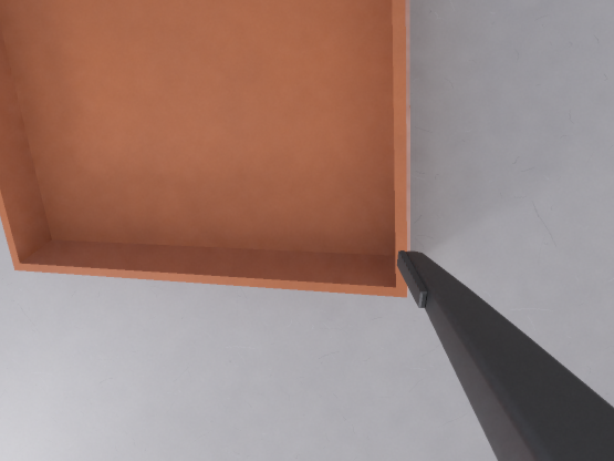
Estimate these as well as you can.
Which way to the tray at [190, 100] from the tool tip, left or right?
left
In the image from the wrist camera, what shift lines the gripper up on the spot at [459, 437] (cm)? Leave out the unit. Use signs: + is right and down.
(16.7, 23.7)
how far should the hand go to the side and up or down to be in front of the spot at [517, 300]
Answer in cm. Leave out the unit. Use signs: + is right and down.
(18.3, 12.6)
